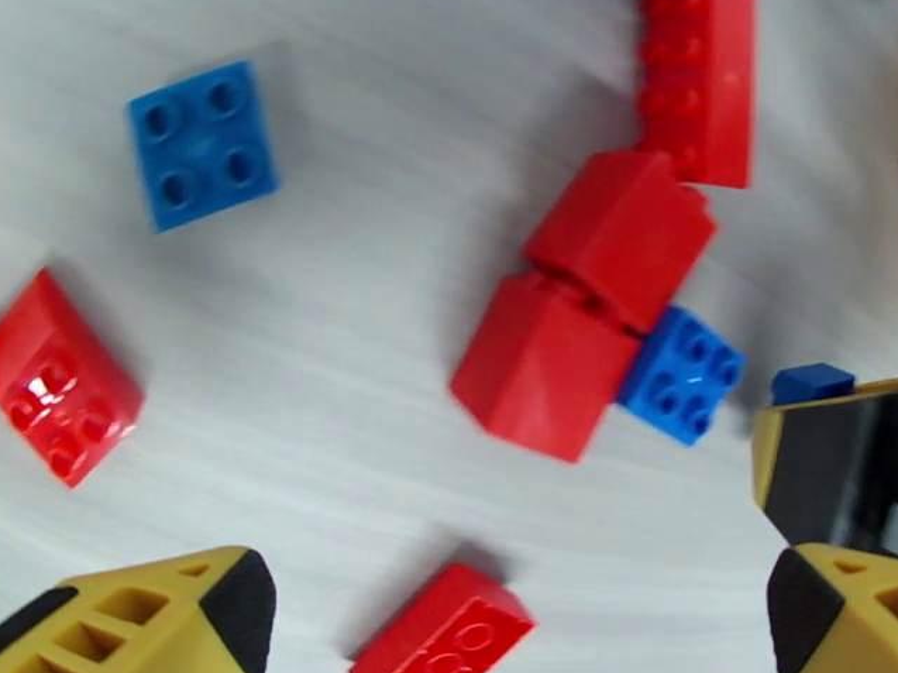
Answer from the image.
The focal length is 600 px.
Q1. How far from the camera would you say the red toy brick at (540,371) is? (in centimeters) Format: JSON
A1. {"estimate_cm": 15.0}

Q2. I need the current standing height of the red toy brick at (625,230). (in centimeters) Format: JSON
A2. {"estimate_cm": 3.3}

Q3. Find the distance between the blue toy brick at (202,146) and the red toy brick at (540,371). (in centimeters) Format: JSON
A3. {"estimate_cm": 9.9}

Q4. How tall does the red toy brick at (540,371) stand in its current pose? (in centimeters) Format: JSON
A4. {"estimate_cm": 3.1}

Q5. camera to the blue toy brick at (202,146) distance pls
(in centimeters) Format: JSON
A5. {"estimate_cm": 11.5}

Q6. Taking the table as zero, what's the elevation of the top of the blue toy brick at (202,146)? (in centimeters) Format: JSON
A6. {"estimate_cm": 2.3}

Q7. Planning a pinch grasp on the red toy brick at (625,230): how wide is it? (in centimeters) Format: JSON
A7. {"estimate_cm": 4.2}

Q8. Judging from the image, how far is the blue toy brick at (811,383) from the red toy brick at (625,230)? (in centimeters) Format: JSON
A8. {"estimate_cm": 10.4}

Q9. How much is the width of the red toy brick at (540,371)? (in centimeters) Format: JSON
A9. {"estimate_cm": 4.3}

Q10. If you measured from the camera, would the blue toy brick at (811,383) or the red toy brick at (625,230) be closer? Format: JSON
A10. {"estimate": "red toy brick"}

